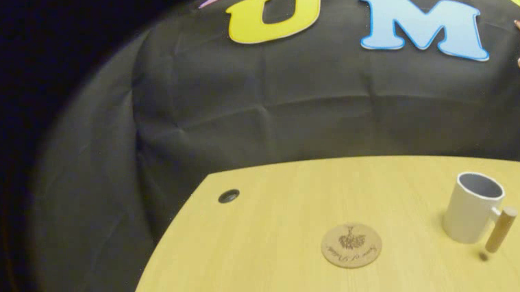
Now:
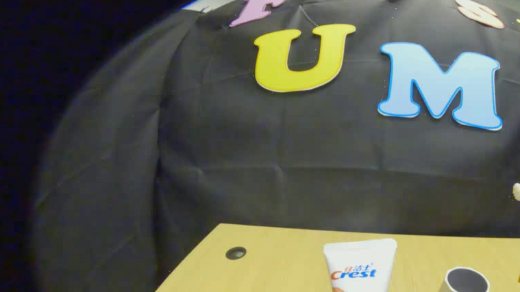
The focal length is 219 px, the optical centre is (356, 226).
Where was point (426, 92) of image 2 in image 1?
[409, 28]
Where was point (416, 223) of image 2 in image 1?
[412, 149]
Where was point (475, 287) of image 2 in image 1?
[490, 191]
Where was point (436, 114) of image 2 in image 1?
[421, 46]
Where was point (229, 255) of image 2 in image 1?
[222, 199]
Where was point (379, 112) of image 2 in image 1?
[362, 46]
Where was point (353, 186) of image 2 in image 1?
[342, 115]
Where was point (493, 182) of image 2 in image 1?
[485, 106]
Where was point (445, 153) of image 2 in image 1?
[434, 79]
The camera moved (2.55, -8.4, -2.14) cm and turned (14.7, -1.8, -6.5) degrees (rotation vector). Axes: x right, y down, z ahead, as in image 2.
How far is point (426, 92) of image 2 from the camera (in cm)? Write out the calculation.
In image 1: (409, 28)
Lens distortion: too large to triangulate
Estimated depth ≈ 55.8 cm
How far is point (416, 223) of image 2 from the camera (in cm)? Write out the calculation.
In image 1: (412, 149)
Lens distortion: too large to triangulate
Estimated depth ≈ 79.4 cm
